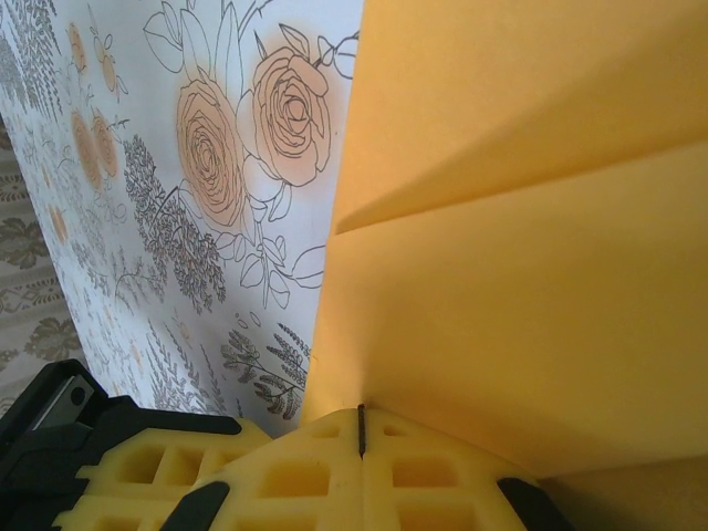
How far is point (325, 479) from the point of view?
69 mm

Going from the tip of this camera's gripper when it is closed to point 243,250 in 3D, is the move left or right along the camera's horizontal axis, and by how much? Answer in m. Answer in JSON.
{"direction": "left", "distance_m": 0.032}

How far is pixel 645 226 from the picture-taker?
4.3 cm

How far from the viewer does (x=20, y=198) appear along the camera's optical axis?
55.6cm

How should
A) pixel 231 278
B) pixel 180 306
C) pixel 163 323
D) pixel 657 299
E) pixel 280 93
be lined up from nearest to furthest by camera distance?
pixel 657 299 → pixel 280 93 → pixel 231 278 → pixel 180 306 → pixel 163 323

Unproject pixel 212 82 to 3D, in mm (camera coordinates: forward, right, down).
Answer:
(103, -35, -44)

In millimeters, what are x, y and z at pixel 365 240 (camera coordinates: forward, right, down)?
(72, 1, -4)

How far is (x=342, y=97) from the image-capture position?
2.84 inches

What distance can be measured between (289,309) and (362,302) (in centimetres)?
3.4

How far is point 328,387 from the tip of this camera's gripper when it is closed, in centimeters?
1.2

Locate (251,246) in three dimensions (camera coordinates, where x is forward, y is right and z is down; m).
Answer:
(0.112, -0.027, -0.005)

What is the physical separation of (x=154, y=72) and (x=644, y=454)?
0.145 meters

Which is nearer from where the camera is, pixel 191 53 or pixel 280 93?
pixel 280 93

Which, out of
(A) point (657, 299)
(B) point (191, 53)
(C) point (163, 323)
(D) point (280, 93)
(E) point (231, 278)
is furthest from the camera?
(C) point (163, 323)

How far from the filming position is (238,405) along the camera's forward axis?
0.157m

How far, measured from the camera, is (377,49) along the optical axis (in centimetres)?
6.2

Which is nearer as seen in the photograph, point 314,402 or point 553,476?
point 553,476

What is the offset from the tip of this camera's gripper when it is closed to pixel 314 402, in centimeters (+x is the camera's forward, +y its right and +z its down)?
(1.4, -1.2, -0.1)

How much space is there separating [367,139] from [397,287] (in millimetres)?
24

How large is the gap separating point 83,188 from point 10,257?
42.1 centimetres

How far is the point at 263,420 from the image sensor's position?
14.3 cm

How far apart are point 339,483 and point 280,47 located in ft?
0.247

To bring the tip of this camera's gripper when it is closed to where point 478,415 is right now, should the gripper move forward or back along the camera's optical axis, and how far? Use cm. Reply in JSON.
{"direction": "back", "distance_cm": 2.5}

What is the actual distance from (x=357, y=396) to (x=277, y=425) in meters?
0.056

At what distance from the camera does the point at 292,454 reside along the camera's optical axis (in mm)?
70

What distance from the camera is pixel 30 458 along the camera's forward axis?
0.110 meters

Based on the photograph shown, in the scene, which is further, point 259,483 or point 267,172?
point 267,172
